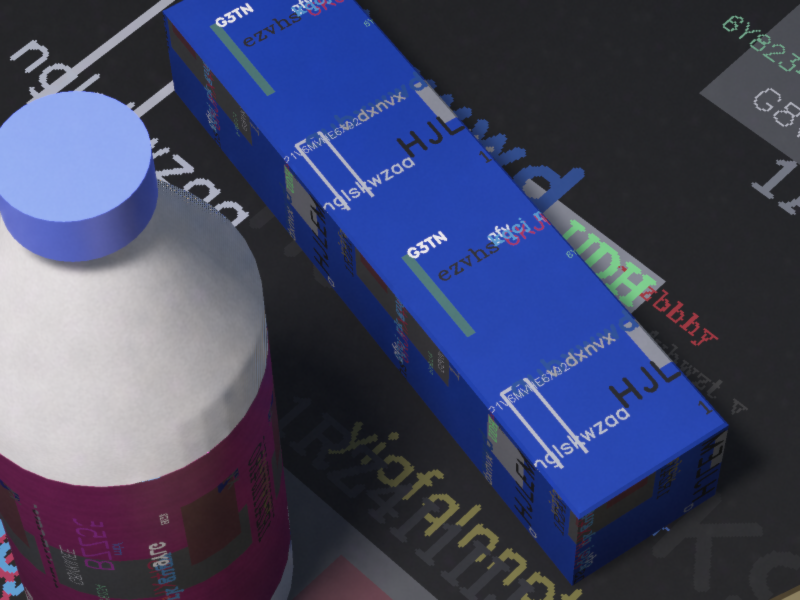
If I'm looking through this camera, how far away is the bottle at (x=130, y=374)? [cm]
About 46.6 cm.
What's the range from the camera to the box at (x=452, y=272)? [cm]
59.0 cm from the camera.
the spot at (x=92, y=499) further from lens than the spot at (x=319, y=103)
Yes or no?
no
At what distance from the camera does the spot at (x=472, y=74) appear? [cm]
That's 66.9 cm.
Compute the depth of the spot at (x=169, y=461) in camera coordinates. [cm]
It's about 48.3 cm away.
i need the depth for the spot at (x=589, y=434)
[cm]
56.5 cm from the camera.
If I'm looking through this camera, how far away is the spot at (x=471, y=542)? [cm]
I'd say 59.0 cm.
Along the viewing direction, how far away is the spot at (x=41, y=93)? [cm]
It's roughly 66.8 cm from the lens.
